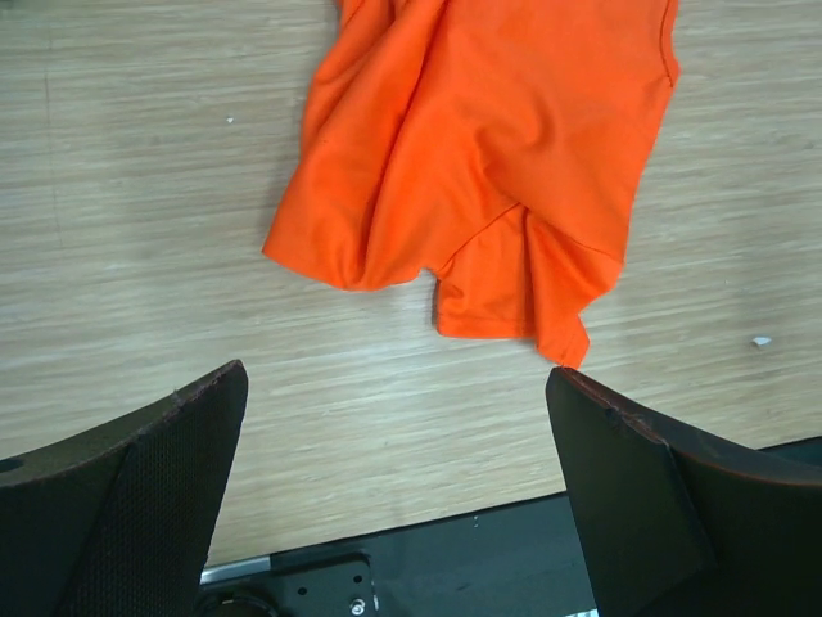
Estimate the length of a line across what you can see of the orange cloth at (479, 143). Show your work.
True size ≈ 23.3 cm
Endpoints: (310, 95), (636, 189)
Apparent size = sqrt((636 - 310)^2 + (189 - 95)^2) = 339 px
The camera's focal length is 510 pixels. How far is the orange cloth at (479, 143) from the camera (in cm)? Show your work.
Distance = focal length * true size / apparent size = 510 * 23.3 / 339 = 35.1 cm
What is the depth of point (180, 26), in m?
0.30
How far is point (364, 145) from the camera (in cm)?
30.8
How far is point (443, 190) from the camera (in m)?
0.33
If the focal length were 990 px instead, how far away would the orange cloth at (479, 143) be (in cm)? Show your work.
Distance = focal length * true size / apparent size = 990 * 23.3 / 339 = 68.0 cm
